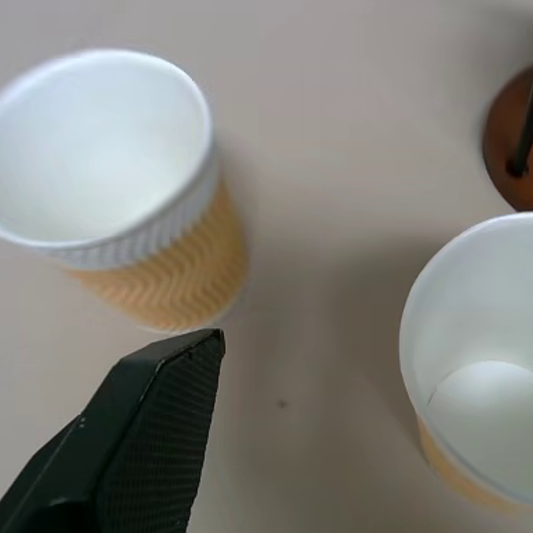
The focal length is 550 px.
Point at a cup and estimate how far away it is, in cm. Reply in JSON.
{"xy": [89, 160], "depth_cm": 19.3}
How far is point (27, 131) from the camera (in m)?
0.176
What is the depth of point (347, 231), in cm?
24.0
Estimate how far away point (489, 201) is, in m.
0.243
